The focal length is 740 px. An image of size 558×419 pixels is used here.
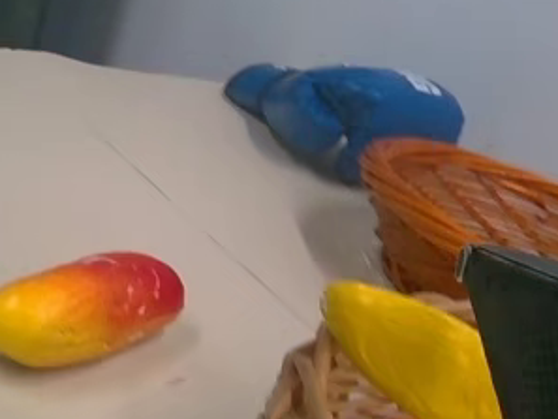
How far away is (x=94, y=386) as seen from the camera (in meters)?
0.330

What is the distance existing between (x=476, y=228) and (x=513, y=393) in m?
0.596

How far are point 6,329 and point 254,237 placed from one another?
0.269 metres

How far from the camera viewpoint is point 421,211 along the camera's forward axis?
0.489 meters

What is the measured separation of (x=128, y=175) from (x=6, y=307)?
27.8 cm

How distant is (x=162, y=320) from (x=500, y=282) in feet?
0.901

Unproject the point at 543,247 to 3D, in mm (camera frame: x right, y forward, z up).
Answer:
(218, 663, -32)

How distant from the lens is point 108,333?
326 millimetres

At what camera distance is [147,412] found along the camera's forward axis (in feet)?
1.082

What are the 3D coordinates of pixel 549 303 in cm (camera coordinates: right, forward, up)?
(2.9, 8.7, -1.0)

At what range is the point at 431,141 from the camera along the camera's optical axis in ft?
2.212

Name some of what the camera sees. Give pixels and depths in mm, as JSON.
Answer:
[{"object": "mango", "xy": [79, 309], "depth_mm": 316}]

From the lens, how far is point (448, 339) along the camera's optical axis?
227 mm

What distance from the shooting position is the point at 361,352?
0.232 metres

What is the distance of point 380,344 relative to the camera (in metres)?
0.231
